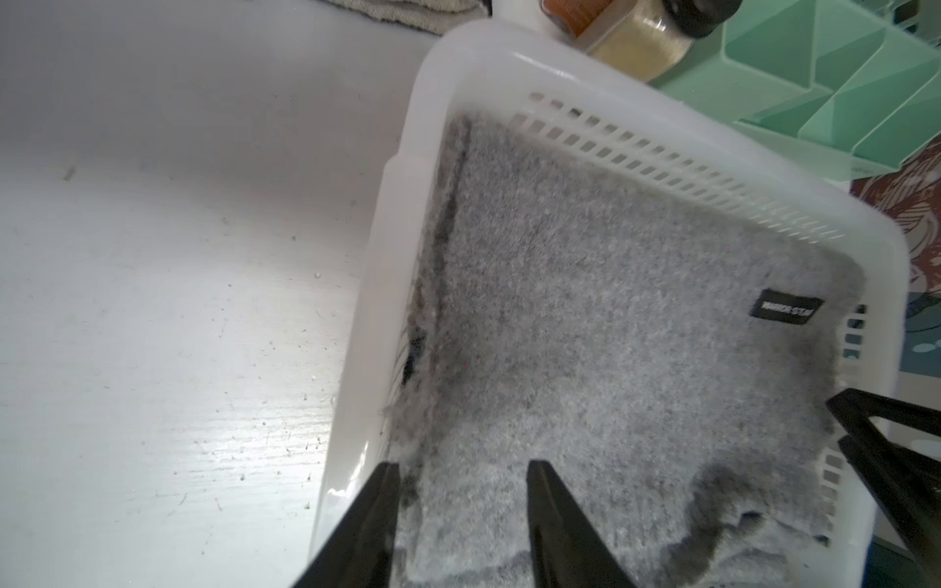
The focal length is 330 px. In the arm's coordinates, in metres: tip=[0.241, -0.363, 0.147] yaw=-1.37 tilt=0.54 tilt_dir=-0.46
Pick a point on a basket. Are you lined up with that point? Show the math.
Basket: pixel (498, 70)
Where the gripper would land: (397, 358)
Offset right in the picture ≈ 0.026 m
Offset up in the picture ≈ 0.127 m
Picture right, in the arm's axes = (cos(yaw), sin(yaw)) = (cos(-1.37), sin(-1.37)) = (0.199, -0.980)
Picture up, in the arm's axes = (-sin(yaw), cos(yaw)) = (0.980, 0.199)
Move = offset right · picture right + offset up · picture up = 0.026 · (0.199, -0.980) + 0.127 · (0.980, 0.199) = (0.130, 0.000) m
Goal = tip + move = (0.241, -0.363) + (0.130, 0.000) = (0.371, -0.363) m
Distance to move = √(0.130² + 0.000²) = 0.130 m
Lined up (within 0.02 m)? 0.130 ≥ 0.02, so no
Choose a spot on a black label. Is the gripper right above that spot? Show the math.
Black label: pixel (779, 307)
Where the gripper would land: (397, 358)
Offset right in the picture ≈ 0.214 m
Offset up in the picture ≈ 0.032 m
Picture right, in the arm's axes = (cos(yaw), sin(yaw)) = (cos(-1.37), sin(-1.37)) = (0.199, -0.980)
Picture up, in the arm's axes = (-sin(yaw), cos(yaw)) = (0.980, 0.199)
Move = offset right · picture right + offset up · picture up = 0.214 · (0.199, -0.980) + 0.032 · (0.980, 0.199) = (0.074, -0.203) m
Goal = tip + move = (0.241, -0.363) + (0.074, -0.203) = (0.315, -0.566) m
Distance to move = √(0.074² + (-0.203)²) = 0.216 m
Lined up (within 0.02 m)? 0.216 ≥ 0.02, so no
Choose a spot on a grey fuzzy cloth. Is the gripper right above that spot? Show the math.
Grey fuzzy cloth: pixel (599, 360)
Where the gripper would land: (397, 358)
Offset right in the picture ≈ 0.081 m
Offset up in the picture ≈ 0.014 m
Picture right, in the arm's axes = (cos(yaw), sin(yaw)) = (cos(-1.37), sin(-1.37)) = (0.199, -0.980)
Picture up, in the arm's axes = (-sin(yaw), cos(yaw)) = (0.980, 0.199)
Move = offset right · picture right + offset up · picture up = 0.081 · (0.199, -0.980) + 0.014 · (0.980, 0.199) = (0.030, -0.077) m
Goal = tip + move = (0.241, -0.363) + (0.030, -0.077) = (0.271, -0.440) m
Distance to move = √(0.030² + (-0.077)²) = 0.083 m
Lined up (within 0.02 m)? 0.083 ≥ 0.02, so no
